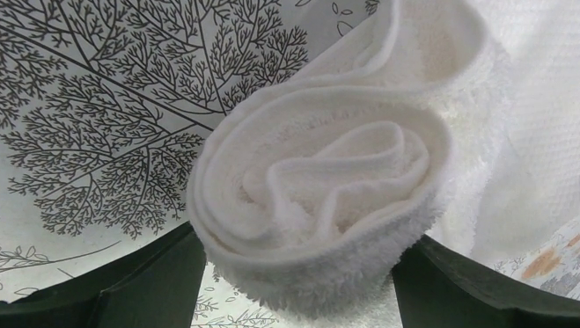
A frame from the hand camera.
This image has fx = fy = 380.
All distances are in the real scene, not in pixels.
[request] Length of the straight line joining the spot at <543, 154> and the spot at <458, 137>?
[reply] 0.098 m.
[request] Say the depth of the spot at <326, 233>.
[reply] 0.101 m.
[request] How far from the camera would you say the spot at <321, 20> is?
[reply] 0.128 m.
[request] How far is the spot at <132, 143> from me, looking through this camera?
[reply] 0.123 m.
[request] distance from the spot at <334, 266> to the spot at <321, 20>?
[reply] 0.080 m.
